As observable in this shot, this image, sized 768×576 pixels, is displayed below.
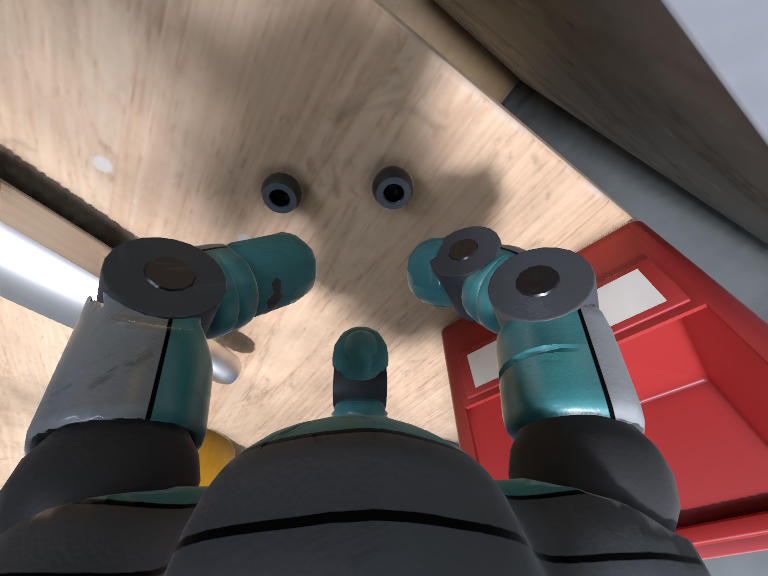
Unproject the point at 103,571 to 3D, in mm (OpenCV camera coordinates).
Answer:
(-31, 31, 38)

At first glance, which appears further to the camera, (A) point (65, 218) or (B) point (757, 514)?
(B) point (757, 514)

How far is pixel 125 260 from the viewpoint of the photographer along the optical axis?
69 mm

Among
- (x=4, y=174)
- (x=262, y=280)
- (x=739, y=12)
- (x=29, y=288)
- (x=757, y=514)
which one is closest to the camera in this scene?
(x=262, y=280)

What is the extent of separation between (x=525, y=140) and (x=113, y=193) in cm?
21.3

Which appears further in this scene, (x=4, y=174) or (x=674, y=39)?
(x=4, y=174)

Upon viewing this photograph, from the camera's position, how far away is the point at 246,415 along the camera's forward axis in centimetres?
33.8

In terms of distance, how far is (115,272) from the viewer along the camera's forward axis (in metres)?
0.07

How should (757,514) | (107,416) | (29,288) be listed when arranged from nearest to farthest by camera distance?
1. (107,416)
2. (29,288)
3. (757,514)

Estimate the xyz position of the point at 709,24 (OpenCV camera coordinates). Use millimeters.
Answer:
(118, -95, 124)

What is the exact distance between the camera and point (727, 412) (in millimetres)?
293

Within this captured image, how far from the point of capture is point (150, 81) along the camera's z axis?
14.6cm

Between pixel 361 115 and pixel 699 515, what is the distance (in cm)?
38.8

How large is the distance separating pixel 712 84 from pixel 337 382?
7.83 inches

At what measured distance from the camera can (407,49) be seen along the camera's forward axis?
0.466 feet

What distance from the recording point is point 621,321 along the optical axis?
0.557ft

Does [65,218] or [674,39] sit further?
[65,218]

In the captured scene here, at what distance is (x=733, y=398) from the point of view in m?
0.27

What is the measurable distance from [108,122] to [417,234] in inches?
6.28

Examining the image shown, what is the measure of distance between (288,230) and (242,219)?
0.084ft

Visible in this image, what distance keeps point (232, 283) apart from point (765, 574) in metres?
0.45

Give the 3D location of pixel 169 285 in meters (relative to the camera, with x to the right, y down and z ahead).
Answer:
(-0.044, -0.001, 0.071)

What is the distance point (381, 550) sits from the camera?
0.03 metres
